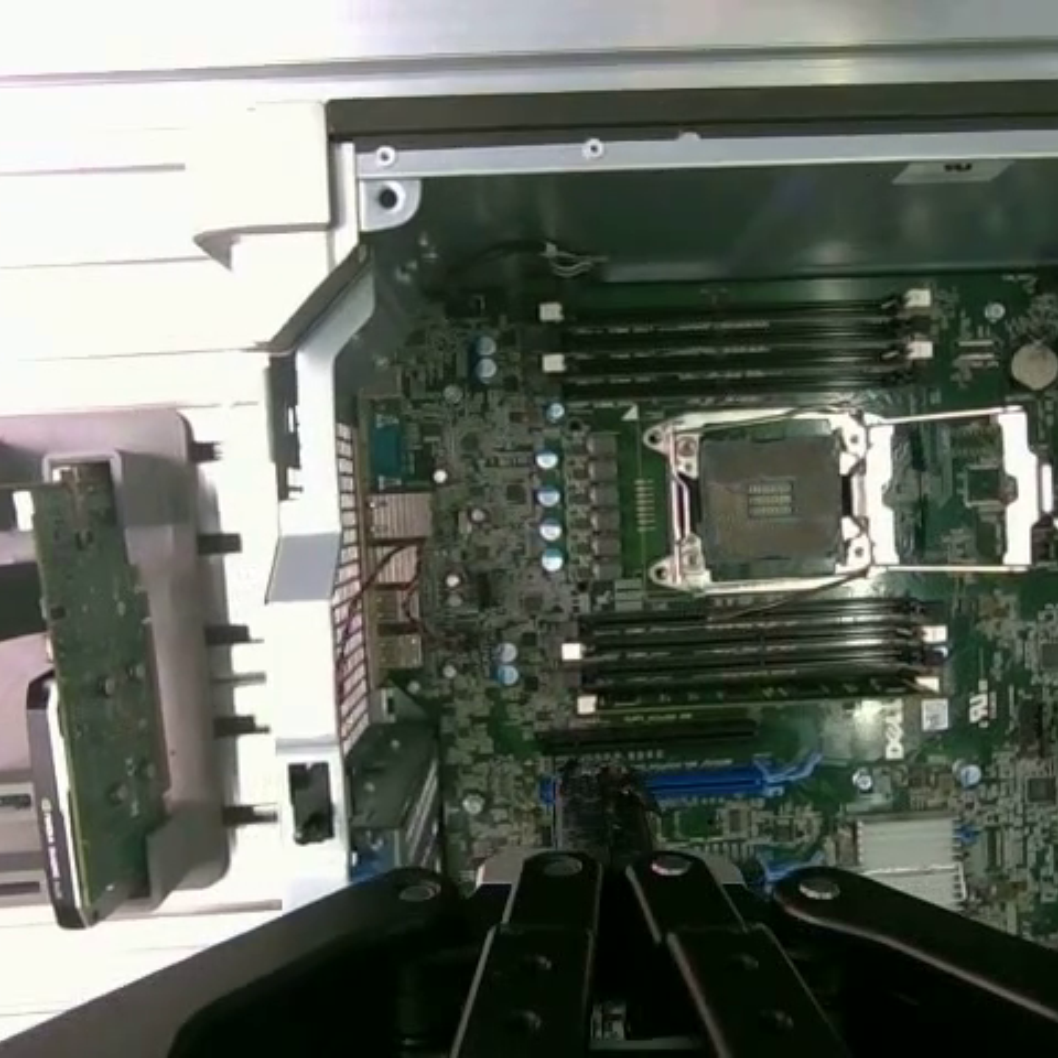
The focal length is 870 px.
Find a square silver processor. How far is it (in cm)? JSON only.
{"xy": [787, 512], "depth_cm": 35.9}
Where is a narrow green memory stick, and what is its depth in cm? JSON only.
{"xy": [91, 710], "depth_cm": 30.8}
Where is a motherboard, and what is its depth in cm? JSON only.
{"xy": [748, 545], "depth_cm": 36.0}
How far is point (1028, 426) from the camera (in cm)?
31.5
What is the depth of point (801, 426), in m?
0.359
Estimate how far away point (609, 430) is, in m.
0.358
